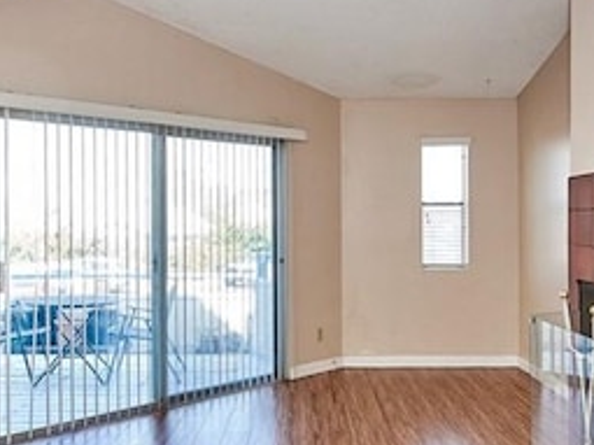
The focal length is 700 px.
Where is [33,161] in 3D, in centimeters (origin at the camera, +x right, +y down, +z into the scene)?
(-155, -35, 402)

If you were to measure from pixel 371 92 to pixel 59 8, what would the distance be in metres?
2.89

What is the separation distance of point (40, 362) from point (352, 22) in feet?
9.83

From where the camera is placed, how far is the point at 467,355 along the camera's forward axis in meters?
6.37

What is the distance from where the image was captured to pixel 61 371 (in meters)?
4.17

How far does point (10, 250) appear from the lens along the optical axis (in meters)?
3.94

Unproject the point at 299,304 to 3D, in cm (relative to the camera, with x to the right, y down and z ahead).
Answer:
(1, 69, 586)

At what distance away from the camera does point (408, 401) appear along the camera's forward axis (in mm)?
5042

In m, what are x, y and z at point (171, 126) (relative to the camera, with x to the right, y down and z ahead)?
(-0.88, -0.66, 4.80)

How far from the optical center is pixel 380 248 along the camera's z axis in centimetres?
638

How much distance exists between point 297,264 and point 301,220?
0.37 m

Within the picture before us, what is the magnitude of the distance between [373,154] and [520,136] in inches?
51.3

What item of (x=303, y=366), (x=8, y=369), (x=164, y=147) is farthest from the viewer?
(x=303, y=366)

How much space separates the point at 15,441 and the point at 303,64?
11.3 feet

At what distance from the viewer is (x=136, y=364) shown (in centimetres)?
460

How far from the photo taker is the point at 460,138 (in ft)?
21.2

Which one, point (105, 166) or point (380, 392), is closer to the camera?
point (105, 166)

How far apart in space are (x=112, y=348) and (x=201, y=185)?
4.39 ft

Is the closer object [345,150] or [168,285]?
[168,285]

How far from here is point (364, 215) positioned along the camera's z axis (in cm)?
637

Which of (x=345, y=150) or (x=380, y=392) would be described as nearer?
(x=380, y=392)

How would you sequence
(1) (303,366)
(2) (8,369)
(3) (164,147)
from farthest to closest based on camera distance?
(1) (303,366), (3) (164,147), (2) (8,369)

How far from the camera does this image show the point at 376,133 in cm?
642
